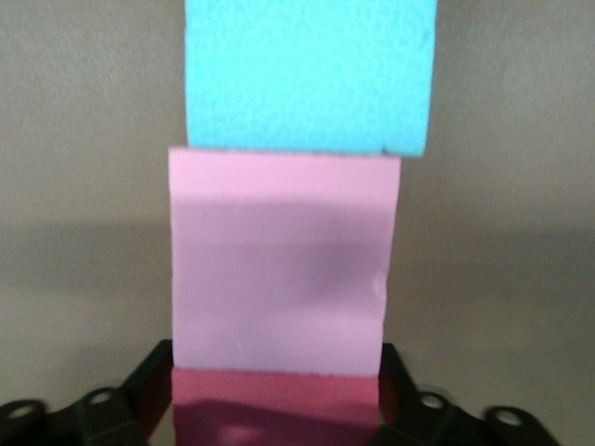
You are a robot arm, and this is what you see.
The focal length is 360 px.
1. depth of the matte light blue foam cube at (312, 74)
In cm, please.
~8.9 centimetres
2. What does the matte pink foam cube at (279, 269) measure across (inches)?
~2.4 inches
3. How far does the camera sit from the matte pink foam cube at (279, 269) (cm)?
~10.1 centimetres
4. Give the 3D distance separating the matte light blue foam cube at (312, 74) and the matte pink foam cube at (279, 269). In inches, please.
~2.1 inches
